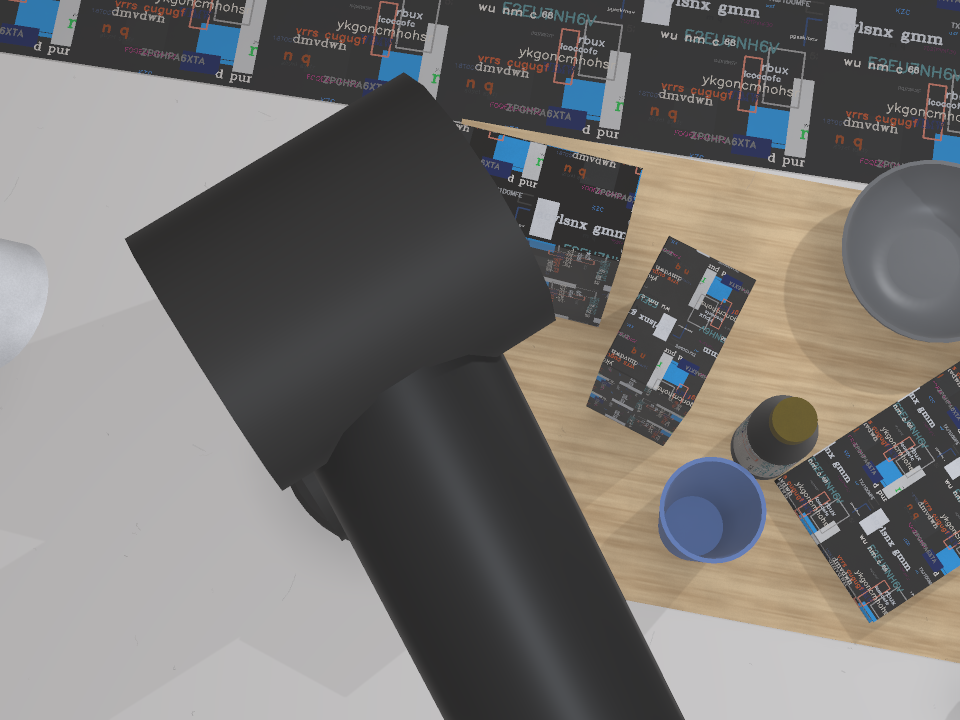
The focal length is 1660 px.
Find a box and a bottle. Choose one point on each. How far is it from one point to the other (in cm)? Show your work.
Box: pixel (669, 341), depth ≈ 106.7 cm
Bottle: pixel (775, 436), depth ≈ 109.9 cm
Offset in the image plane ≈ 9.7 cm
Depth offset = 109.9 - 106.7 = 3.2 cm
Distance = √(offset in the image plane² + depth offset²) = √(9.7² + 3.2²) = 10.2 cm
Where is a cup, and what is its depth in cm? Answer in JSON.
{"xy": [711, 511], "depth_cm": 120.2}
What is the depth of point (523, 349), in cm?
123.0
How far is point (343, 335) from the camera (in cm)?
56.3
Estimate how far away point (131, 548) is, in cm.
120.0
